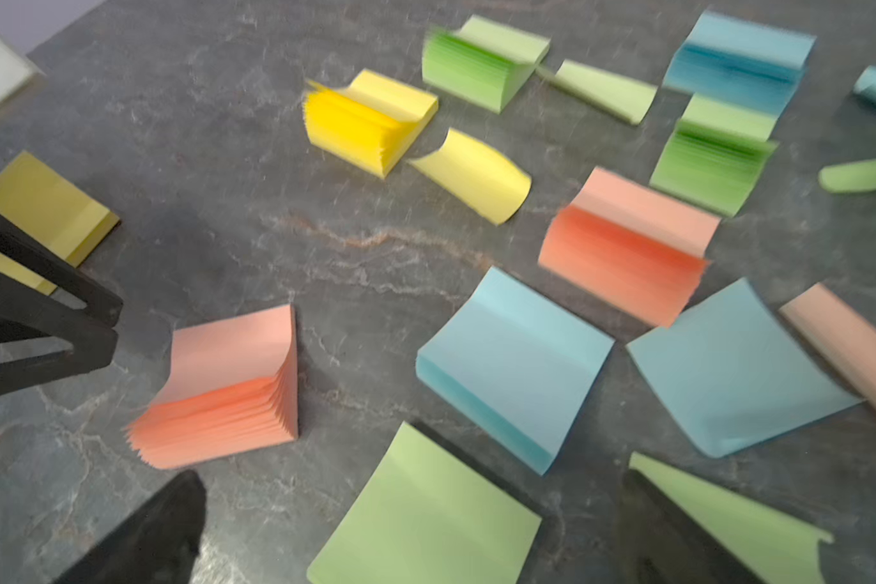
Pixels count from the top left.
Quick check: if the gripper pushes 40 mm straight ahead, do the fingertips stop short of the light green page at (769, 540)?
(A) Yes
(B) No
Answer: (A) Yes
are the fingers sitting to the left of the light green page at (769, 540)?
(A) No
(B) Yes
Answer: (B) Yes
